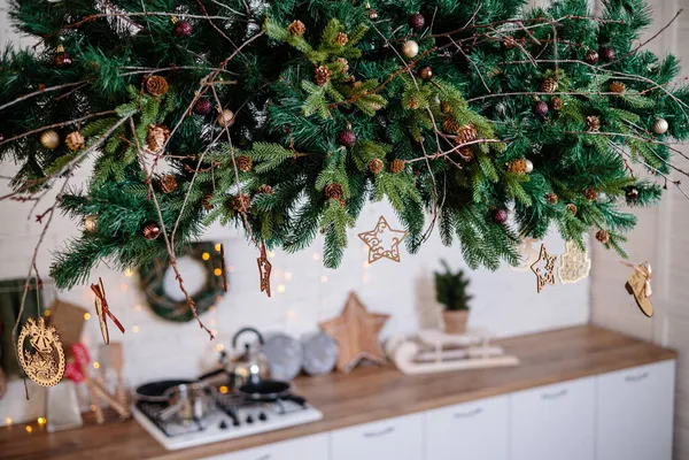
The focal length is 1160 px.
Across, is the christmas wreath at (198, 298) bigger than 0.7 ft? yes
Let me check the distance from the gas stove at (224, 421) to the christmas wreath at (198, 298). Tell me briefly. Close to 1.8 ft.
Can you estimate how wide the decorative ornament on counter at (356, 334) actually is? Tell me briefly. Somewhere near 0.9 ft.
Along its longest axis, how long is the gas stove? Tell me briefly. 2.0 ft.
